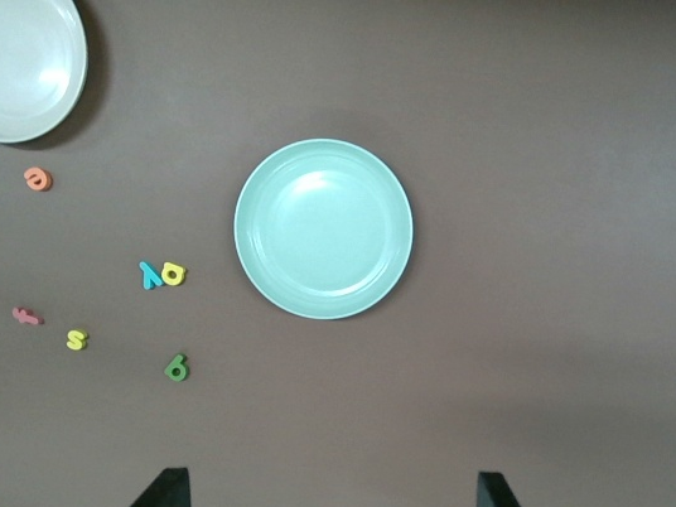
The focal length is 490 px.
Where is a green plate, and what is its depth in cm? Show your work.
Pixel: (323, 230)
Opposite edges: (233, 229), (413, 229)
Apparent size = 413 - 233 = 180 px
Physical size: about 19.9 cm
Depth = focal length * physical size / apparent size = 490 * 19.9 / 180 = 54.2 cm
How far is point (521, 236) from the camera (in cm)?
55.6
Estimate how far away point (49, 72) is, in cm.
54.2
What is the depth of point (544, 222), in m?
0.551
